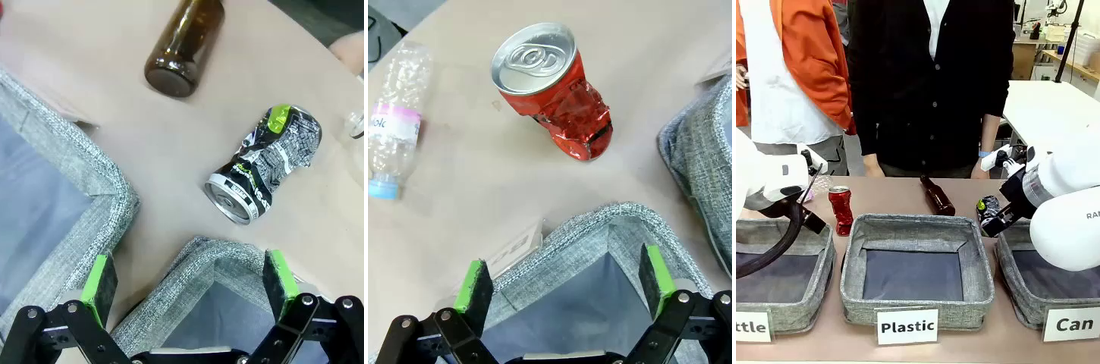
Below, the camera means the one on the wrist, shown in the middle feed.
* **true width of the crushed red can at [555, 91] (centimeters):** 4.5
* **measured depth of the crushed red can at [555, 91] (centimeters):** 13.9
